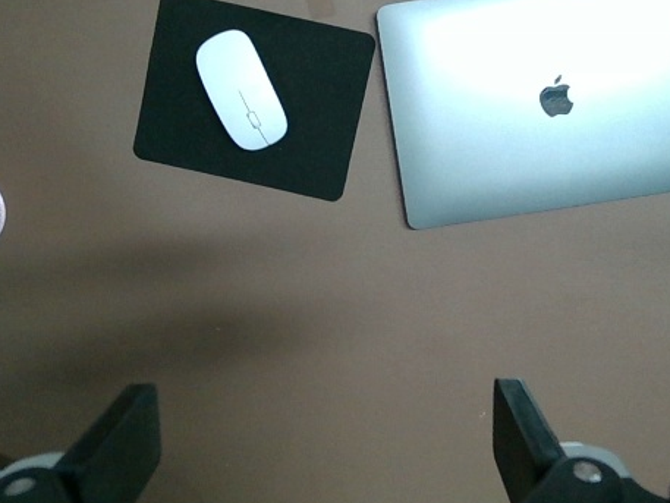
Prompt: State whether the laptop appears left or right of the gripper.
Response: right

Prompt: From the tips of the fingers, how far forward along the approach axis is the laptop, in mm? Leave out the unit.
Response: 372

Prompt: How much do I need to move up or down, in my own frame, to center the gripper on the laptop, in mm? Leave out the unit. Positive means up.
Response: 111

